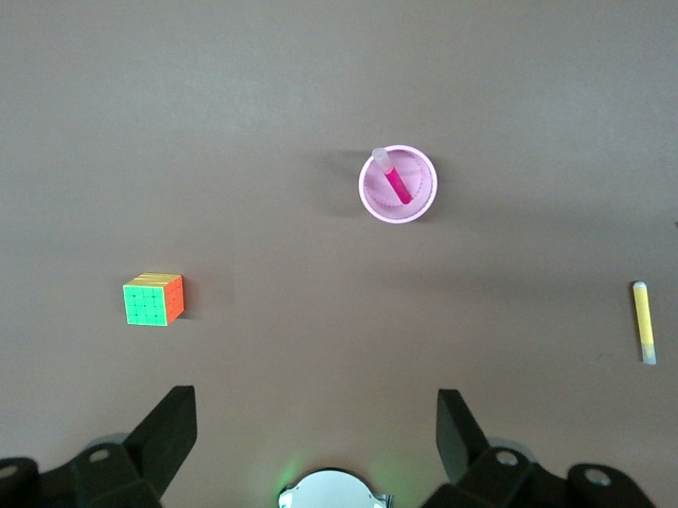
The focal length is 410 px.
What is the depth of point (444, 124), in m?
0.542
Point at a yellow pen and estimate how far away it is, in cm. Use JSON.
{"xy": [642, 323], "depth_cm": 58.9}
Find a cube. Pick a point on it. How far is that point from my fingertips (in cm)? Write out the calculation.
Where the fingertips would meet: at (316, 413), depth ≈ 16.4 cm
Cube: at (155, 301), depth ≈ 56.8 cm
Forward = object depth − fingertip depth = 56.8 − 16.4 = 40.4 cm
Right of the fingertips ≈ -24.9 cm
Down from the fingertips ≈ -0.3 cm
Straight-line distance = √(forward² + right² + down²) = √(40.4² + (-24.9)² + (-0.3)²) = 47.5 cm
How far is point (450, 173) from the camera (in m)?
0.558
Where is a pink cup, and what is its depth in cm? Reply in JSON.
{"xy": [397, 184], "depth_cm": 51.1}
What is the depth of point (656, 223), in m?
0.559
